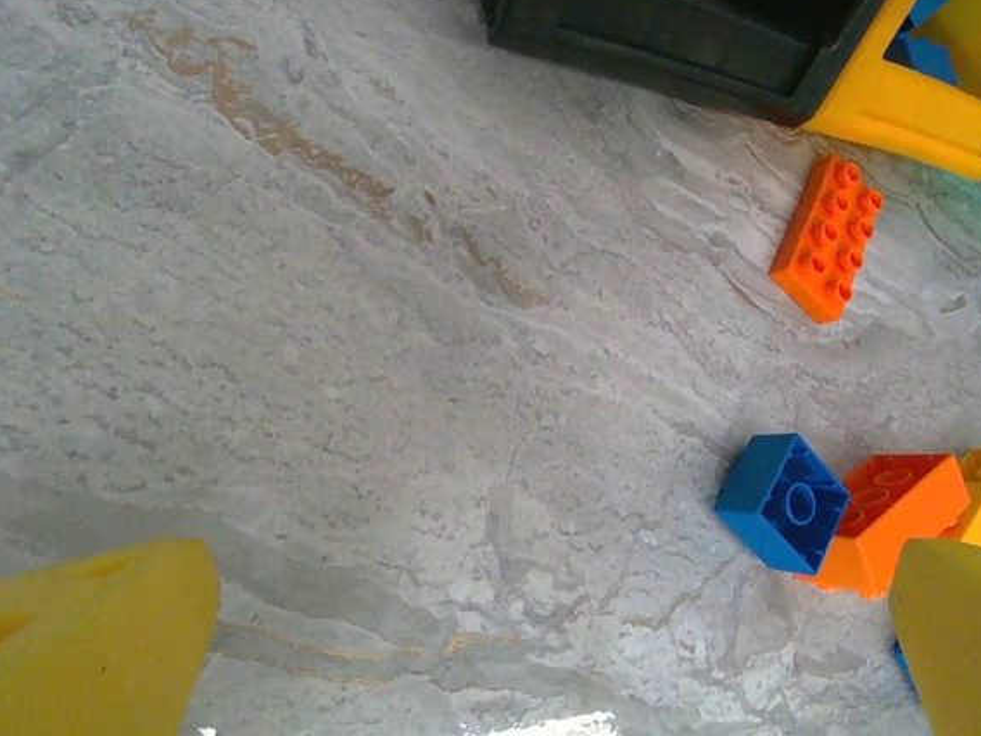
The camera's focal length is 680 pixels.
Of the blue brick seen at (783, 501) and the black bin seen at (752, 31), the object farther from the gripper's fingertips is the black bin.
In camera directions, the black bin seen at (752, 31) must be moved to the orange brick seen at (821, 256) by 3.9 centimetres right, 6.4 centimetres down and 4.5 centimetres forward.
